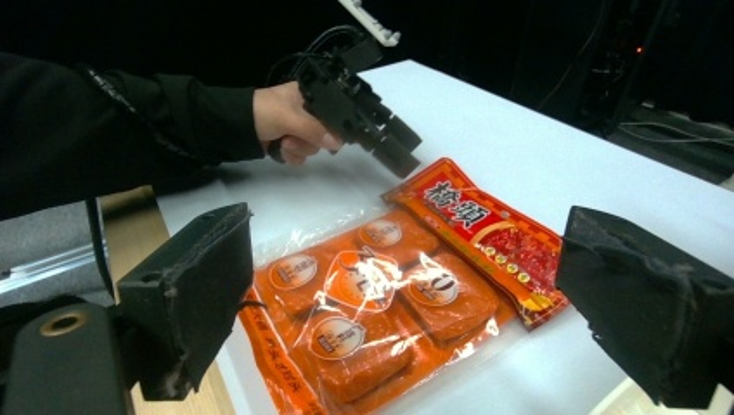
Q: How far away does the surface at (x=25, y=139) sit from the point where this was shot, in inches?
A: about 11.5 in
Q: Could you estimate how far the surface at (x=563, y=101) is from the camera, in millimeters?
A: about 1547 mm
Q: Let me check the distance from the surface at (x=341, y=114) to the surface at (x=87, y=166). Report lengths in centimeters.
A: about 22.8 cm
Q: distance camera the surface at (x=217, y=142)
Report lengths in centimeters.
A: about 36.9 cm
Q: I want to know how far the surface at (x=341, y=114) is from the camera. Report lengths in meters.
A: about 0.315 m
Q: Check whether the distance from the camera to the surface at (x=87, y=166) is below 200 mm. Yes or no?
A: no
